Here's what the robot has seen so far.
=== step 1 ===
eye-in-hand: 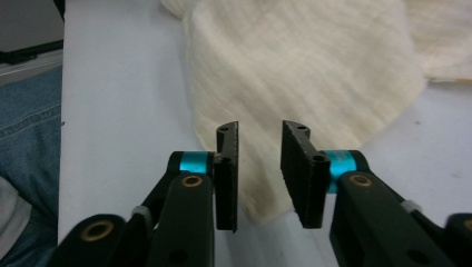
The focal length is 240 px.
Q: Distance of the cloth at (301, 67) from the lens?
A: 15.8 centimeters.
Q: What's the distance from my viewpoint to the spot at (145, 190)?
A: 12.6 centimeters.
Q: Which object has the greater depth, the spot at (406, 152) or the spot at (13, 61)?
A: The spot at (13, 61).
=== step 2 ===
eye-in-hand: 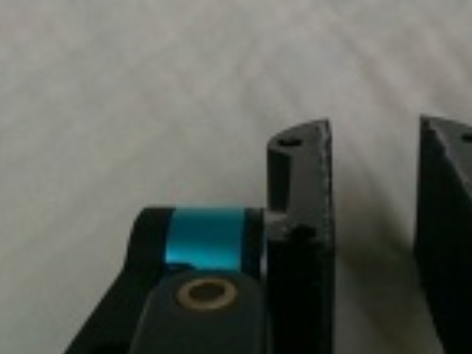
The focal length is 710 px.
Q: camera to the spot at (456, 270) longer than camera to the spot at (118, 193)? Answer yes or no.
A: No.
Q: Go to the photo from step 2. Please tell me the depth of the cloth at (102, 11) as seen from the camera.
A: 13.7 centimeters.
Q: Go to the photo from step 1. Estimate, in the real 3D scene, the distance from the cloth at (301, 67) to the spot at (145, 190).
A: 12.0 centimeters.
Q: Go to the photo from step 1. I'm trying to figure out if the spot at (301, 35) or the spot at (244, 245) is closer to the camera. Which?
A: The spot at (244, 245).
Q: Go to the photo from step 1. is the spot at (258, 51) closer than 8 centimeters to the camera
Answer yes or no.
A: No.
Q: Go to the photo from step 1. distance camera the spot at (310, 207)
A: 7.1 centimeters.
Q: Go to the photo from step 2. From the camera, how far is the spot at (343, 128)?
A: 11.8 centimeters.
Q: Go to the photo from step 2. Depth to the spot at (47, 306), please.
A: 11.6 centimeters.
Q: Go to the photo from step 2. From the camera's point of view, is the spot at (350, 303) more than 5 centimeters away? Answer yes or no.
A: Yes.
